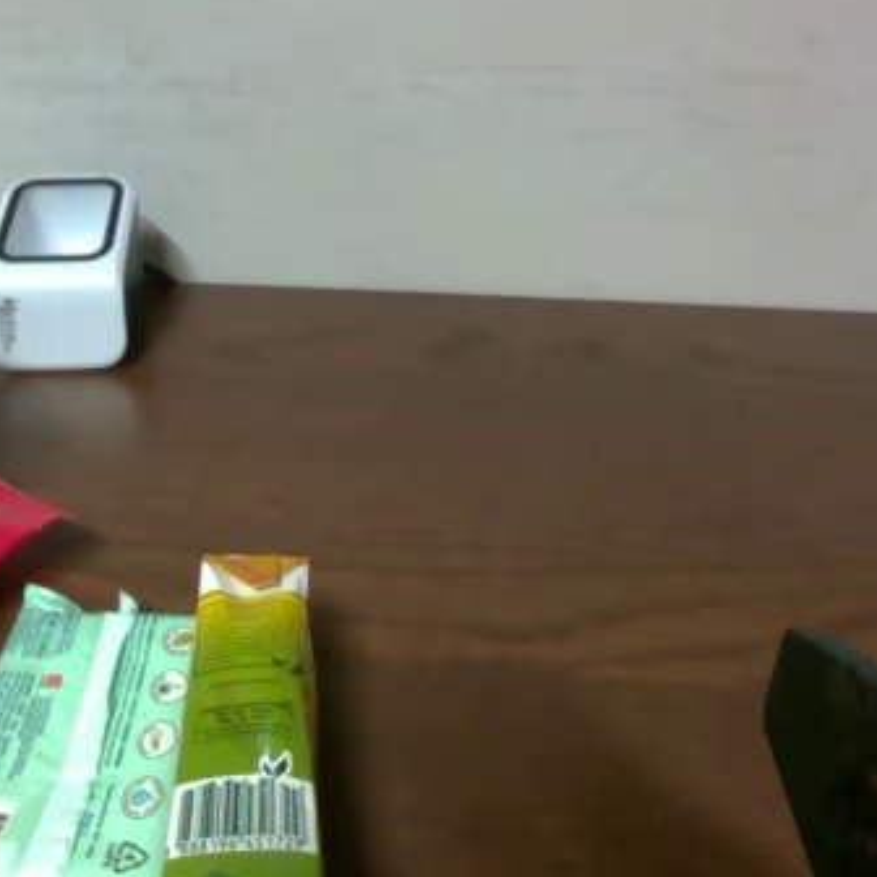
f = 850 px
To decrease the gap between the green pack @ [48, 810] and the barcode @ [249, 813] by moving only the green pack, do I sweep it left or right in the image? -> Right.
Sliding the barcode away from the green pack? Push it right or left, as the camera sees it? -> Right.
